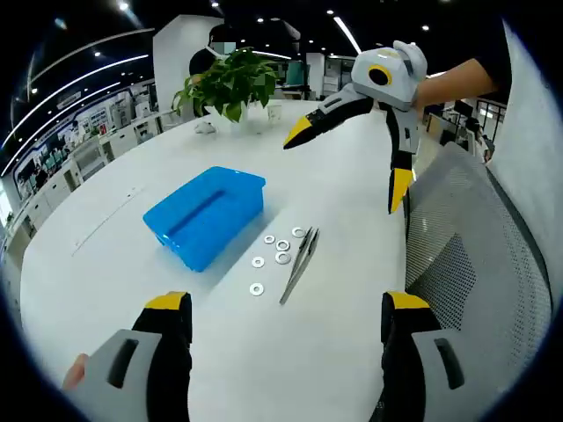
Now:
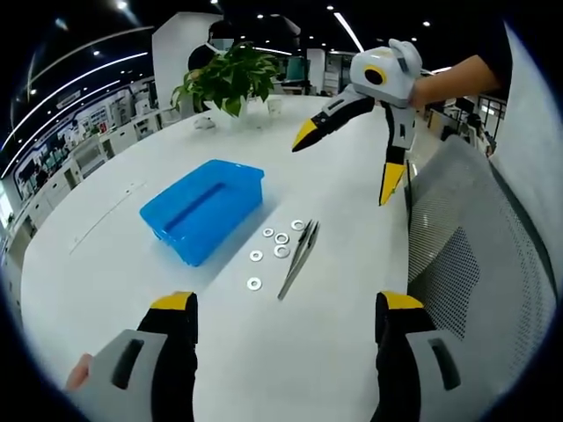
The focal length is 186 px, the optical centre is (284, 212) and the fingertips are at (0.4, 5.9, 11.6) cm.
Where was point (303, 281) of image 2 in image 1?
[304, 286]
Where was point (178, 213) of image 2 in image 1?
[180, 219]
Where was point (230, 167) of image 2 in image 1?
[231, 174]
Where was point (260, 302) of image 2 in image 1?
[263, 307]
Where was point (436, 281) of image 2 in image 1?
[433, 287]
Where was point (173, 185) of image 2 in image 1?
[176, 191]
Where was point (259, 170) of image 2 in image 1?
[260, 178]
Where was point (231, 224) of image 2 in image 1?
[233, 231]
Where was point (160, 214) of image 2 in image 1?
[163, 220]
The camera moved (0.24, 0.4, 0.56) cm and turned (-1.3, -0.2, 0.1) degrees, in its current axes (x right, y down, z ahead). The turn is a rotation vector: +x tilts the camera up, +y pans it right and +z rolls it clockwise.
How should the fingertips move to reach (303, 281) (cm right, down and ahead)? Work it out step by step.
Match in image 1: (304, 286)
Lens distortion: small
Corrected for the turn = (304, 286) rotated by (1.3, 0.2, -0.1) degrees = (305, 281)
Disparity in x = 305 − 303 = 2 px, too small to triangulate
Depth ≈ 19.4 cm
Right of the camera ≈ 2.0 cm
Down from the camera ≈ 7.6 cm
Offset = (right, down, depth) − fingertips = (2.0, 7.6, 19.4) − (0.4, 5.9, 11.6) = (1.6, 1.7, 7.8) cm
Between the fingers? no
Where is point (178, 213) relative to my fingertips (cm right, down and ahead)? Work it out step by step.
Match in image 1: (180, 219)
Lens distortion: too large to triangulate
Depth ≈ 27.3 cm
Right of the camera ≈ -17.8 cm
Down from the camera ≈ 0.2 cm
Offset = (right, down, depth) − fingertips = (-17.8, 0.2, 27.3) − (0.4, 5.9, 11.6) = (-18.2, -5.7, 15.7) cm
Between the fingers? no
